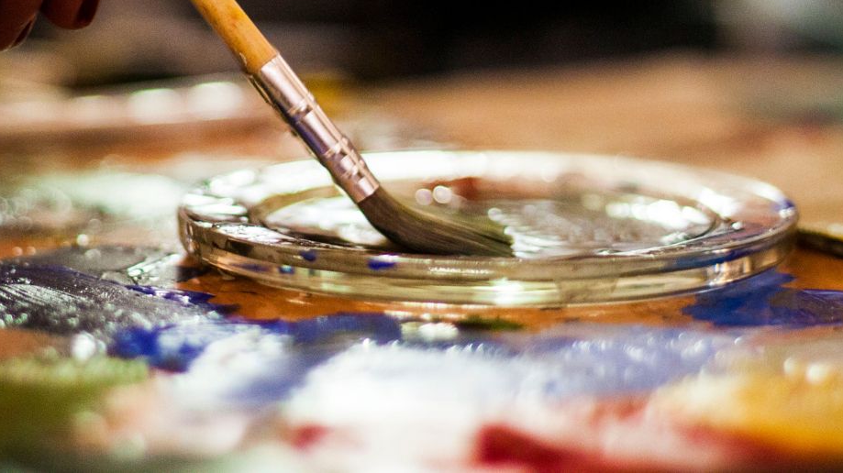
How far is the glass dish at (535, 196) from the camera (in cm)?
42.4
